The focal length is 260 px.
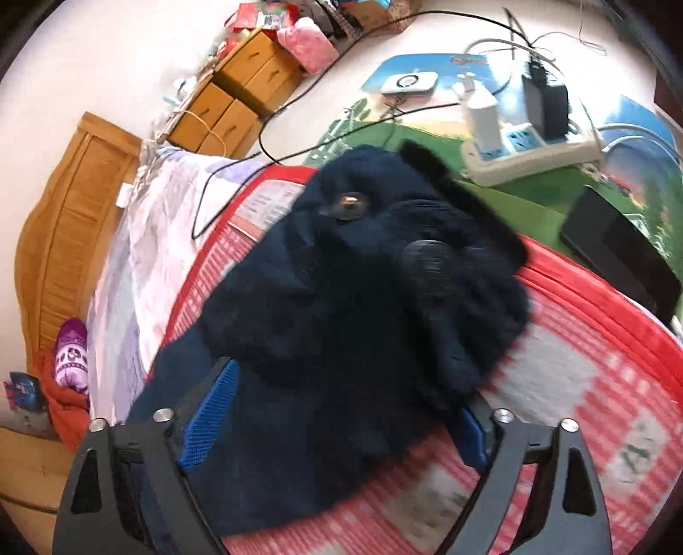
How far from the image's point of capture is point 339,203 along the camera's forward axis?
11.3 cm

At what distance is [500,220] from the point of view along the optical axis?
0.092m

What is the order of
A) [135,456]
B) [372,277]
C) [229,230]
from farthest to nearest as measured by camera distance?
[229,230]
[372,277]
[135,456]

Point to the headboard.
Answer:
[64,222]

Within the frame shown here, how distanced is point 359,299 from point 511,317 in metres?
0.057

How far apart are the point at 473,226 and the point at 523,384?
6.3 centimetres

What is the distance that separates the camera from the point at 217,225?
0.244 metres

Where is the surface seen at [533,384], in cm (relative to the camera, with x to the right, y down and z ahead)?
(7.1, 3.3, 7.2)

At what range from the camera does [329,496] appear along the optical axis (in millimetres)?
95

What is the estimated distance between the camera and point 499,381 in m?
0.081

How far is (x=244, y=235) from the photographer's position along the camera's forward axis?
0.675 feet

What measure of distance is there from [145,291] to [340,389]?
43.8cm

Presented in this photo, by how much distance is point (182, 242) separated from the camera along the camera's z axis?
1.064 ft

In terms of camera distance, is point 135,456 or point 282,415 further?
point 282,415

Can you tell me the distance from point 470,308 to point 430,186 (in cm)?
5.5

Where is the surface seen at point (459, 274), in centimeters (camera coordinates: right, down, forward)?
(4.1, -0.6, 8.2)

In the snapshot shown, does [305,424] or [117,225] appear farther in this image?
[117,225]

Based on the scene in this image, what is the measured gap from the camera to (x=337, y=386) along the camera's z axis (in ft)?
0.333
